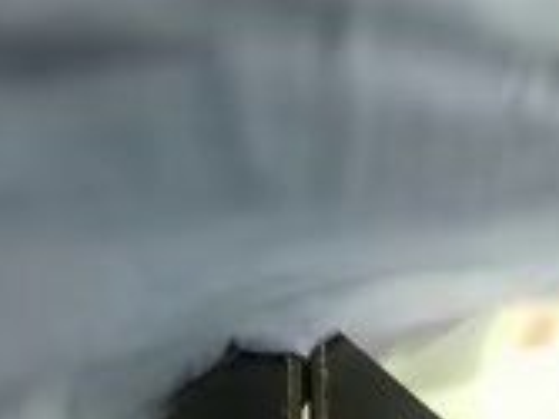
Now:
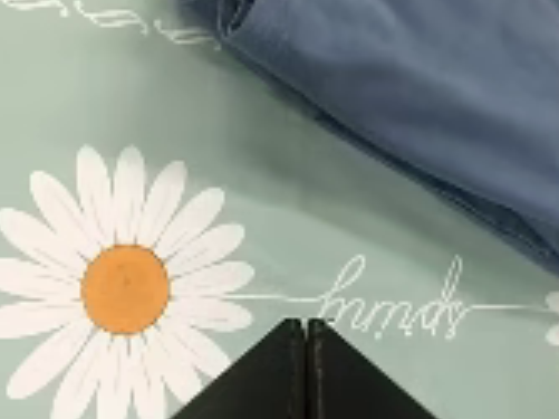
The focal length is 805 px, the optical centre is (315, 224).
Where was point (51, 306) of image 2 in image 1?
out of view
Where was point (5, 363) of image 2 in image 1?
out of view
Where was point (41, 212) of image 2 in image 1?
out of view
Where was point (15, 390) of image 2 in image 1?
out of view
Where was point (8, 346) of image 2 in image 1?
out of view
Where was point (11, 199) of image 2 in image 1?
out of view
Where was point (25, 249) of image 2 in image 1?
out of view
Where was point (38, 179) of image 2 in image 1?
out of view
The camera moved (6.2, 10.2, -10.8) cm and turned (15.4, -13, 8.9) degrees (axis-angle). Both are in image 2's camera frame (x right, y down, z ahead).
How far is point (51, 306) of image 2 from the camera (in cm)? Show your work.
In image 1: out of view, so can't triangulate
Estimated depth ≈ 32.3 cm
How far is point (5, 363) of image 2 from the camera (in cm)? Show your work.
In image 1: out of view, so can't triangulate
Estimated depth ≈ 31.2 cm
